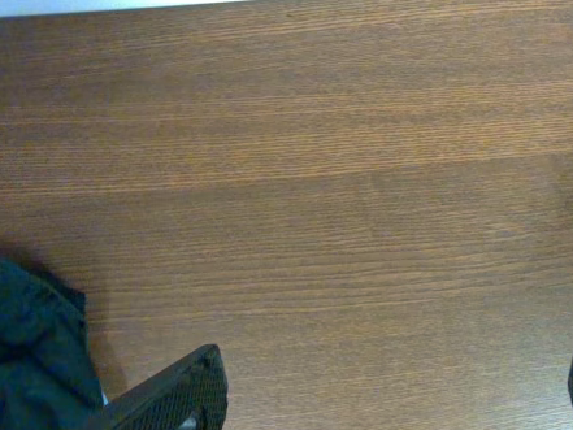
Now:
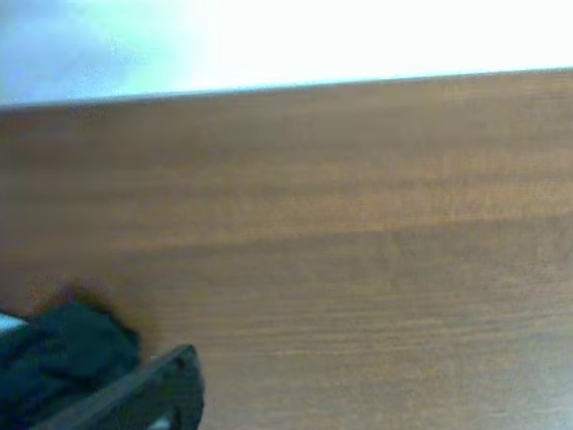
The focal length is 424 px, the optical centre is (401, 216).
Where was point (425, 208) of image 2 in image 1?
[410, 147]
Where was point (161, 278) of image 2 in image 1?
[106, 230]
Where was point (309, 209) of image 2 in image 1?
[276, 149]
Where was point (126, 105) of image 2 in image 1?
[48, 24]
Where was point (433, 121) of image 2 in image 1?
[419, 45]
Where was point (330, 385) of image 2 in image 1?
[305, 345]
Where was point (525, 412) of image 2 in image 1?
[520, 370]
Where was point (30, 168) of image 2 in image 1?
out of view
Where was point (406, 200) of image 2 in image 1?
[388, 138]
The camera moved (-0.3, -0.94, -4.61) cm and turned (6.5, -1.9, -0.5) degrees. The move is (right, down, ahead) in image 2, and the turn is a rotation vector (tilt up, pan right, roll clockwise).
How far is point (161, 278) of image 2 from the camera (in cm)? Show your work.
In image 1: (106, 230)
Lens distortion: small
With the camera's turn undone = (106, 230) rotated by (-6.5, 1.9, 0.5) degrees = (123, 275)
Disparity in x = 123 - 161 = -38 px
Pixels from centre = 123 - 401 = -278 px
Depth = (focal length * move right - pixels from centre * move ahead) / disparity = (424 * (-0.3) - (-278) * (-4.61)) / (-38) = (-127.2 - 1281.58) / (-38) = -1408.78 / (-38) = 37.1 cm
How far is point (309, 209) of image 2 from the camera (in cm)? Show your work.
In image 1: (276, 149)
Lens distortion: small
With the camera's turn undone = (276, 149) rotated by (-6.5, 1.9, 0.5) degrees = (293, 197)
Disparity in x = 293 - 309 = -16 px
Pixels from centre = 293 - 401 = -108 px
Depth = (focal length * move right - pixels from centre * move ahead) / disparity = (424 * (-0.3) - (-108) * (-4.61)) / (-16) = (-127.2 - 497.88) / (-16) = -625.08 / (-16) = 39.1 cm
